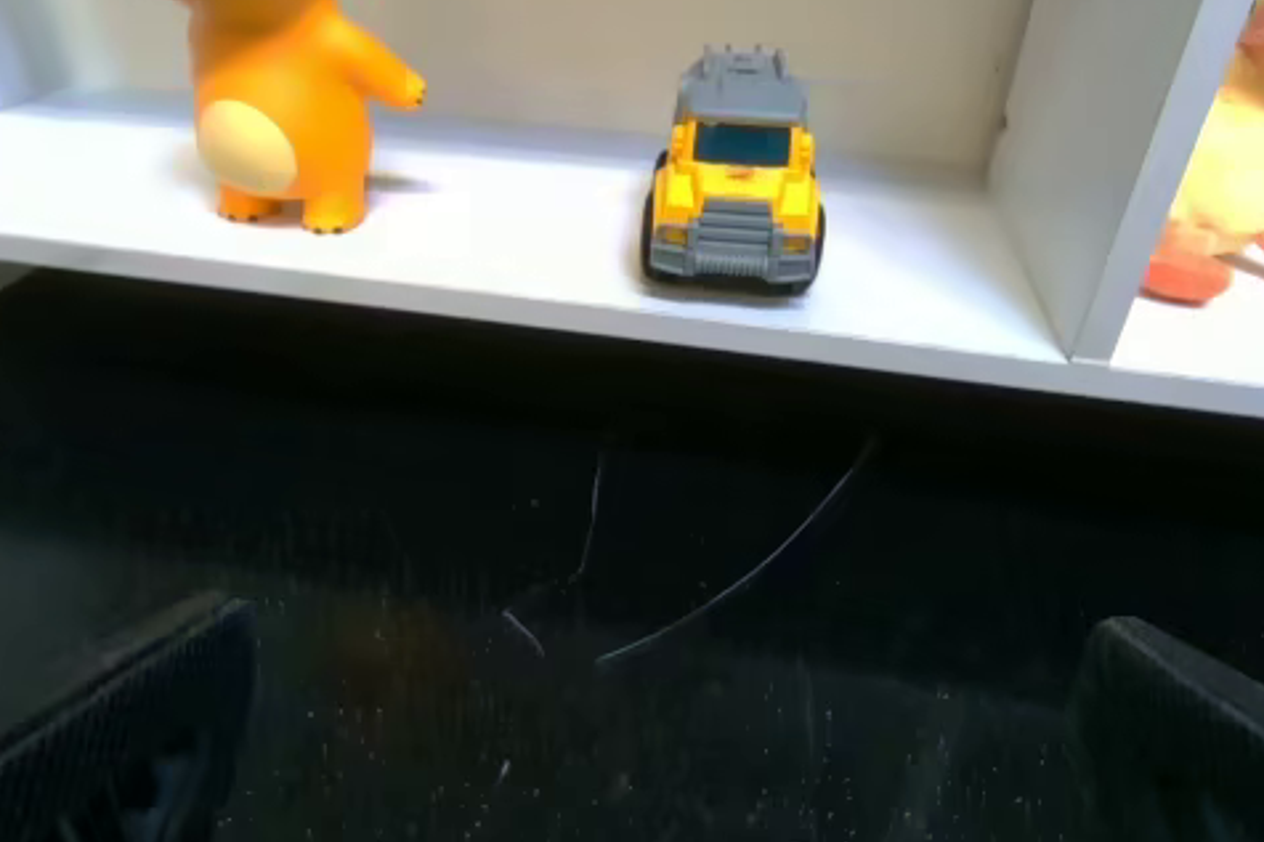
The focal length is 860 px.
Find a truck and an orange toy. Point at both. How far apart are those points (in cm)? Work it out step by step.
Truck: at (739, 168), depth ~ 28.9 cm
Orange toy: at (282, 62), depth ~ 30.8 cm
Gap across the image ~ 16.7 cm
Depth gap = 30.8 - 28.9 = 1.9 cm
Straight-line distance = sqrt(gap across the image**2 + depth gap**2) = sqrt(16.7**2 + 1.9**2) = 16.8 cm
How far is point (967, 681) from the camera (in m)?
0.282
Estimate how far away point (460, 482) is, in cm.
36.1
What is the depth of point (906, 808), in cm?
24.4
